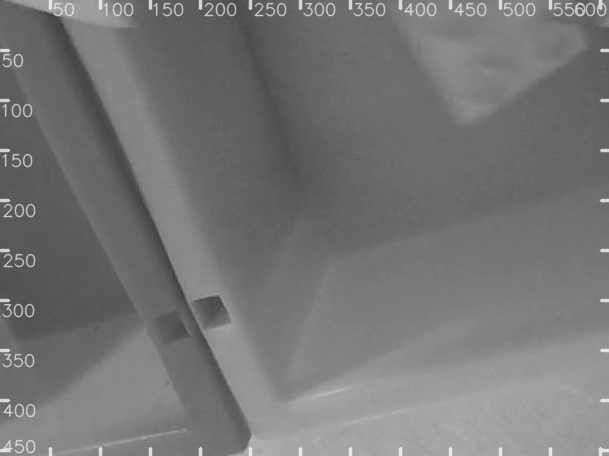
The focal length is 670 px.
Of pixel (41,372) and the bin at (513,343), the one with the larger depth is pixel (41,372).
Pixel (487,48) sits 16 centimeters from the camera.
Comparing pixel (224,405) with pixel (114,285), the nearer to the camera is pixel (224,405).
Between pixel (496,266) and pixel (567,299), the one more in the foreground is pixel (567,299).
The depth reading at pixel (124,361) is 20 centimeters.
